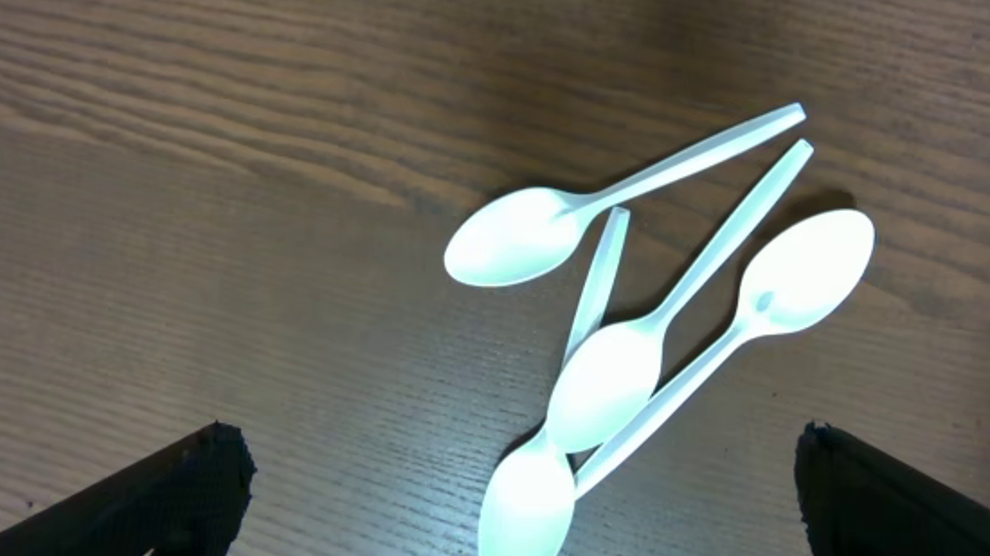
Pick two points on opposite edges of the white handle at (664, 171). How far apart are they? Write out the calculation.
True span ≈ 10.2 cm
Edge pixels: (588, 204), (803, 112)
Span in pixels = √((803 - 588)² + (204 - 112)²) = 234 px
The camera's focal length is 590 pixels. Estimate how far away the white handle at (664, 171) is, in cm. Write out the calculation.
Depth = focal length · true span / span in pixels = 590 · 10.2 / 234 = 25.7 cm
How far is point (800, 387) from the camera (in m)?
0.247
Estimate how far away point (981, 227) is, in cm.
24.5
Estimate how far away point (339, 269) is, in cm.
26.5
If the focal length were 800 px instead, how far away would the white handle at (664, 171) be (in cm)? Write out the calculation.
Depth = focal length · true span / span in pixels = 800 · 10.2 / 234 = 34.9 cm
